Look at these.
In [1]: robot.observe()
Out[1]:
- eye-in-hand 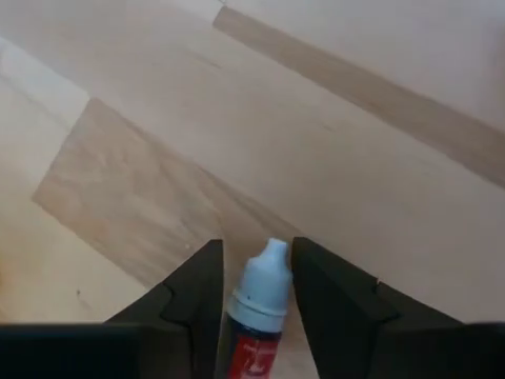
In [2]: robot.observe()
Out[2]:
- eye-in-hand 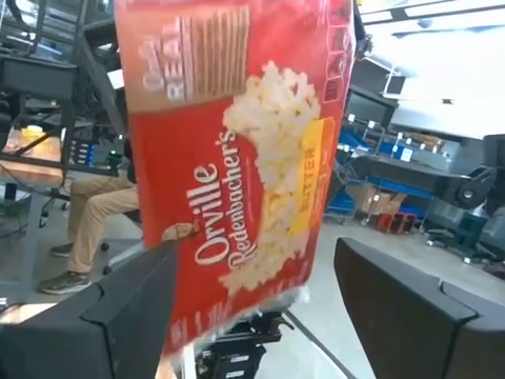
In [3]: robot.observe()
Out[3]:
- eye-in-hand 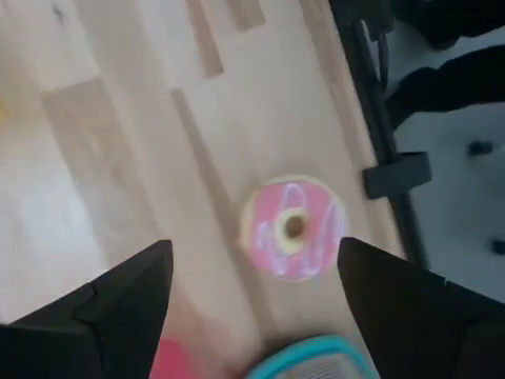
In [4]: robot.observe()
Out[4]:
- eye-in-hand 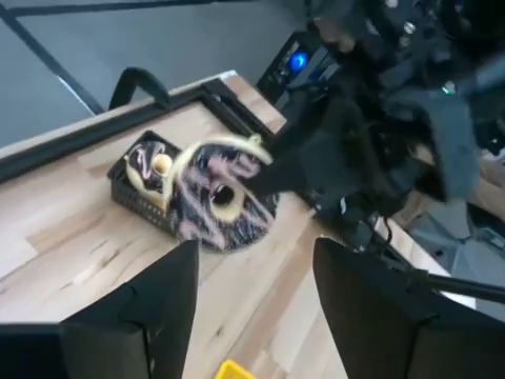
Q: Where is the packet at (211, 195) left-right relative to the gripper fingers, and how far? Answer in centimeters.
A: left 2.2 centimeters
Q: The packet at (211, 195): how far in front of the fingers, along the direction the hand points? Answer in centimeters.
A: about 11.5 centimeters
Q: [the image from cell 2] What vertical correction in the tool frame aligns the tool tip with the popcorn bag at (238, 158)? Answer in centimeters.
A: up 2.6 centimeters
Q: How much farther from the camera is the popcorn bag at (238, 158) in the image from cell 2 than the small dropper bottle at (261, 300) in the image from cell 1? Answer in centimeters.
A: 2.1 centimeters
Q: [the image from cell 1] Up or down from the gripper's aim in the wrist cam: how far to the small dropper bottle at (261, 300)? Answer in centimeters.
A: down 0.7 centimeters
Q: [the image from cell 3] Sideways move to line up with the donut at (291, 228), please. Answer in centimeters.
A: right 3.6 centimeters
